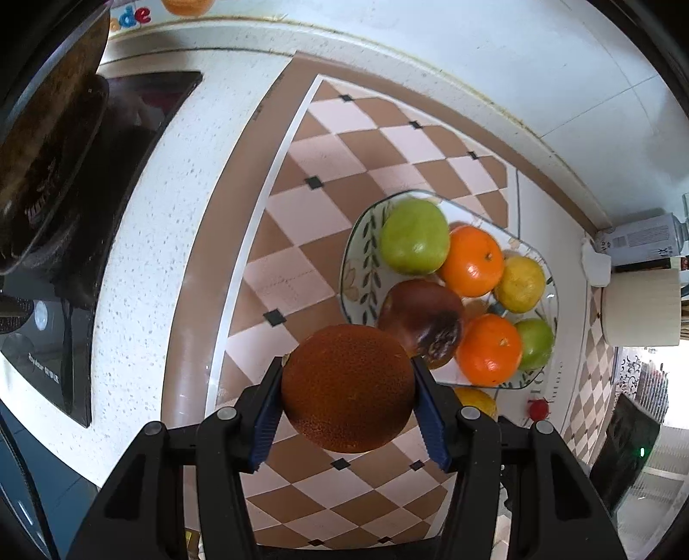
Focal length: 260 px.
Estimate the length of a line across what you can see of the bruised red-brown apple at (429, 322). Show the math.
Actual span ≈ 5.8 cm
Opposite edges: (385, 298), (461, 339)
Span in pixels = √((461 − 385)² + (339 − 298)²) = 86 px
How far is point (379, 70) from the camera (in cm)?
22.8
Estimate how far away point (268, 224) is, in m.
0.20
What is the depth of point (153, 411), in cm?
16.6
